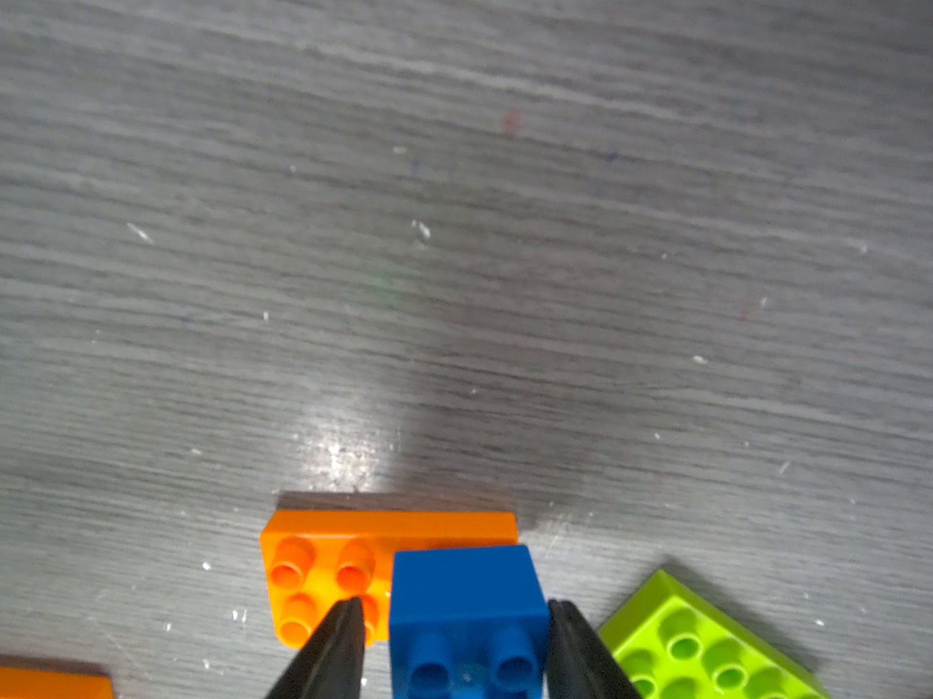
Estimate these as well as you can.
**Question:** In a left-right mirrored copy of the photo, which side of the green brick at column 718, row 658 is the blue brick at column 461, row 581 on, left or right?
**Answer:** right

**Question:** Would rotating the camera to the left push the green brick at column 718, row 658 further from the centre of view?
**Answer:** yes

